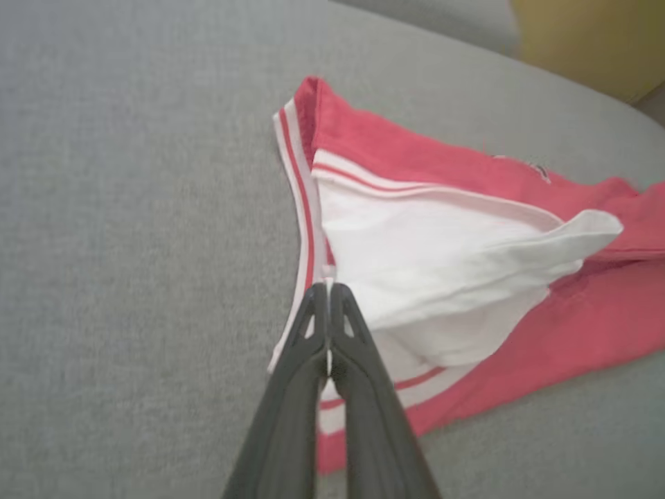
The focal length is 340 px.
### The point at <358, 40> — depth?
~29.0 cm.

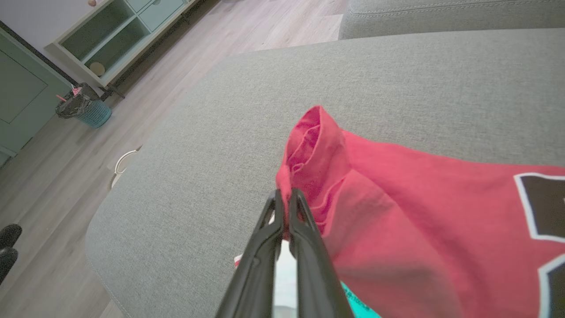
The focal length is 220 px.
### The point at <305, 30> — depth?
~114.3 cm.

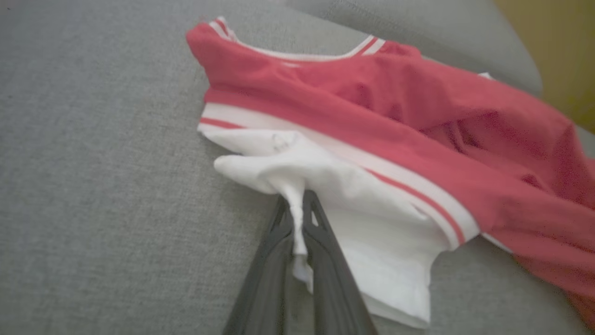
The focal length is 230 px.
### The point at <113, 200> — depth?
~9.2 cm.

